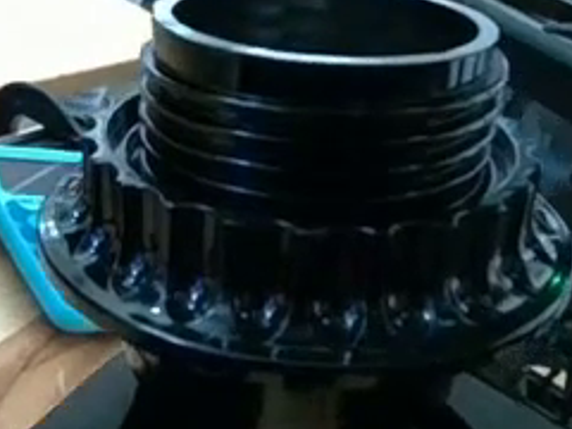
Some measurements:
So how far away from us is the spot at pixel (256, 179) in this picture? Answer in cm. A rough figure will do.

7 cm

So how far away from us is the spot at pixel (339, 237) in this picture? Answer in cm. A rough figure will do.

7 cm

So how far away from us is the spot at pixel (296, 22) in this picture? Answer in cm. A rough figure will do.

10 cm

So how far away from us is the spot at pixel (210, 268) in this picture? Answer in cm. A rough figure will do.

7 cm

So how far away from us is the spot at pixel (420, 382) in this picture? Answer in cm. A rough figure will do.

7 cm

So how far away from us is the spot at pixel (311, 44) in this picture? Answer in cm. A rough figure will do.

10 cm

